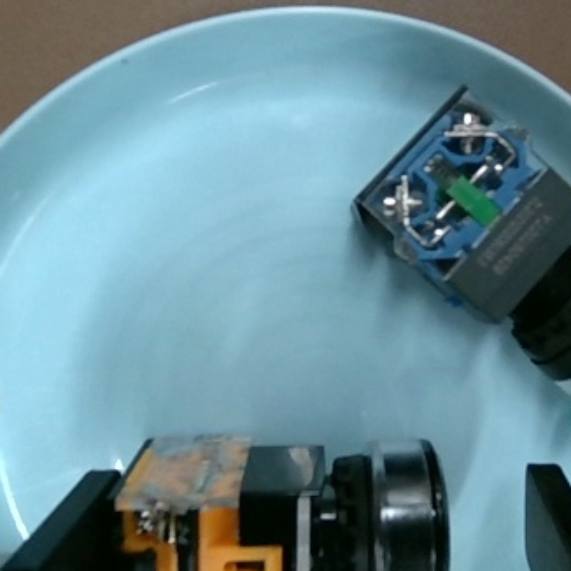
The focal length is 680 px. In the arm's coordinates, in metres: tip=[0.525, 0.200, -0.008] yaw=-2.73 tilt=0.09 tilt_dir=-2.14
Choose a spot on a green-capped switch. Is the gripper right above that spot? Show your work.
Green-capped switch: at (533, 260)
Spot straight below the gripper: (329, 481)
Offset right in the picture: about 0.043 m
Offset up in the picture: about 0.056 m
Picture right, in the arm's axes = (cos(yaw), sin(yaw)) = (cos(-2.73), sin(-2.73)) = (-0.916, -0.400)
Picture up, in the arm's axes = (-sin(yaw), cos(yaw)) = (0.400, -0.916)
Move = offset right * picture right + offset up * picture up = 0.043 * (-0.916, -0.400) + 0.056 * (0.400, -0.916) = (-0.017, -0.068) m
Target = tip + move = (0.525, 0.200) + (-0.017, -0.068) = (0.508, 0.132) m
Distance to move = sqrt((-0.017)^2 + (-0.068)^2) = 0.070 m
Lined up (within 0.02 m)? 0.070 >= 0.02, so no
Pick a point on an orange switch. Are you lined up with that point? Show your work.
Orange switch: at (270, 542)
Spot straight below the gripper: (329, 481)
Offset right in the picture: about -0.011 m
Offset up in the picture: about 0.003 m
Picture right, in the arm's axes = (cos(yaw), sin(yaw)) = (cos(-2.73), sin(-2.73)) = (-0.916, -0.400)
Picture up, in the arm's axes = (-sin(yaw), cos(yaw)) = (0.400, -0.916)
Move = offset right * picture right + offset up * picture up = -0.011 * (-0.916, -0.400) + 0.003 * (0.400, -0.916) = (0.011, 0.002) m
Target = tip + move = (0.525, 0.200) + (0.011, 0.002) = (0.536, 0.202) m
Distance to move = sqrt(0.011^2 + 0.002^2) = 0.011 m
Lined up (within 0.02 m)? 0.011 < 0.02, so yes
